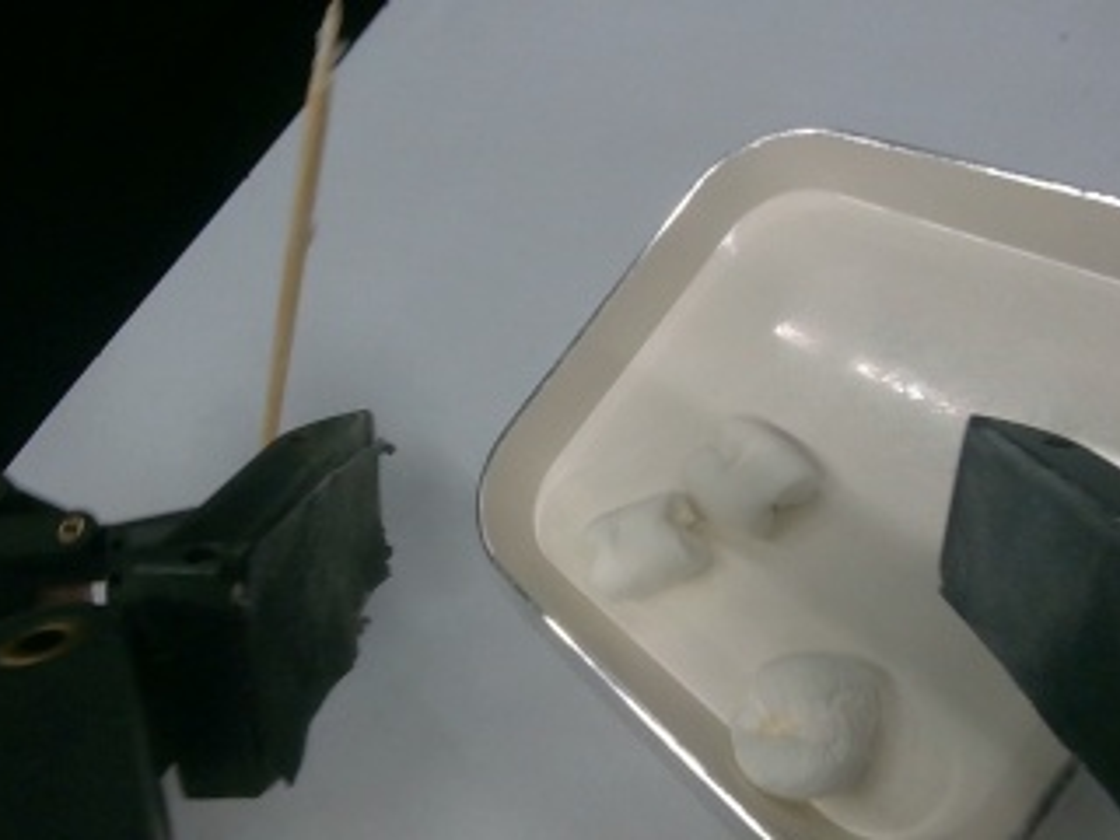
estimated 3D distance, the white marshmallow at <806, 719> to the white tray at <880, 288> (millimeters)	110
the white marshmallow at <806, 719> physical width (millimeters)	29
